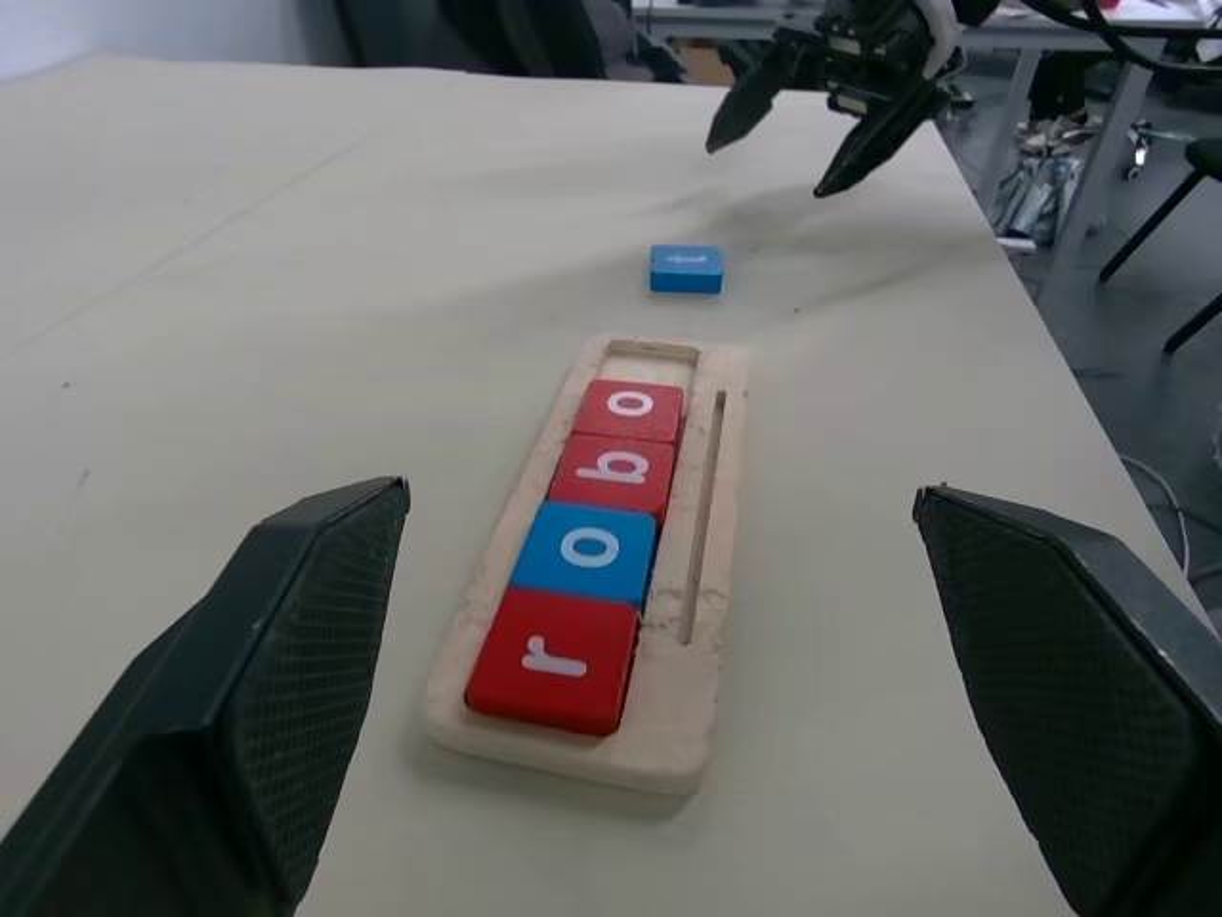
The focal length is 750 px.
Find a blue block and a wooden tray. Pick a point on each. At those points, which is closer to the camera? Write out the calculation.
Blue block: at (592, 553), depth ≈ 17.2 cm
Wooden tray: at (655, 753), depth ≈ 13.8 cm
Compare the depths: 13.8 < 17.2
Closer: wooden tray
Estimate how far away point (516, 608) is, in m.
0.158
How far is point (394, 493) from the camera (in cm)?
9.5
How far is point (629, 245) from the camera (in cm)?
35.8
